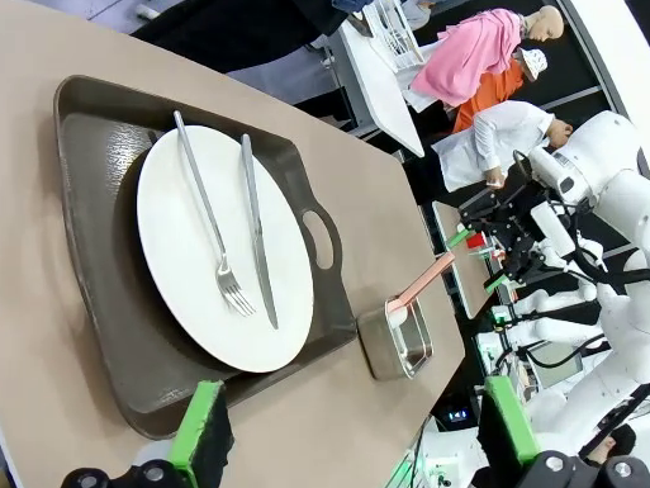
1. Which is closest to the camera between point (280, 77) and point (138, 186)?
It looks like point (138, 186) is nearer.
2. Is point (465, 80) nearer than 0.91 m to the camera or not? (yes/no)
No.
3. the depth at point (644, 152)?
Around 3.80 m.
